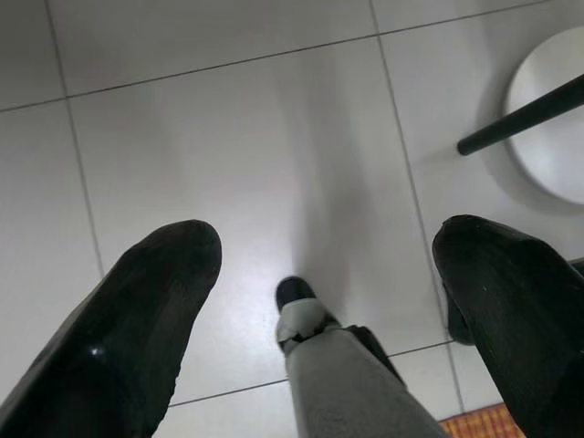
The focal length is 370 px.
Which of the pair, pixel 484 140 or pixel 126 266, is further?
pixel 484 140

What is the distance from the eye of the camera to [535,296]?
2.56 inches

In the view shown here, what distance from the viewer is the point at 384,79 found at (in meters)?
0.674

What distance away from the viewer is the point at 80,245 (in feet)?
2.067

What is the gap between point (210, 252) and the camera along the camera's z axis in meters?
0.094

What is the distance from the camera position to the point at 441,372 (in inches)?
25.78

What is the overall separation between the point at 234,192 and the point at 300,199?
4.56 inches

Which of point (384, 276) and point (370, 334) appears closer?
point (370, 334)

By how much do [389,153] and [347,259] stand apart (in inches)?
8.06

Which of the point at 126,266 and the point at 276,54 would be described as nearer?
the point at 126,266

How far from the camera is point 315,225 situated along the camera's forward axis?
65.3 centimetres

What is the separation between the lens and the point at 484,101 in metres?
0.677

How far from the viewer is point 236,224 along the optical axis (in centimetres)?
64.7

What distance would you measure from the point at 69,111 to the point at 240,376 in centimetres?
55.1

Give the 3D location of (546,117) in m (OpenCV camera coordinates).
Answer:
(0.315, -0.127, 0.462)

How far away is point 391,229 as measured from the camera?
66.0 centimetres

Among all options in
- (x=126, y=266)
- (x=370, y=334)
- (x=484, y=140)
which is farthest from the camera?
(x=484, y=140)

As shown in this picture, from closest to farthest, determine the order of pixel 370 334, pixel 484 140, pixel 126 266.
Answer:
pixel 126 266 → pixel 370 334 → pixel 484 140

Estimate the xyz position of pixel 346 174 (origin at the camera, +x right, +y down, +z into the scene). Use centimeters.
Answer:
(9.1, -7.7, 66.0)

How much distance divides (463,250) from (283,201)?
1.865 feet

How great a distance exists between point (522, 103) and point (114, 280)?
756mm

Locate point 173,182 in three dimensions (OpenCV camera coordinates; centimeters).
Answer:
(-21.2, -6.3, 64.6)

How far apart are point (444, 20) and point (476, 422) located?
72.9 cm
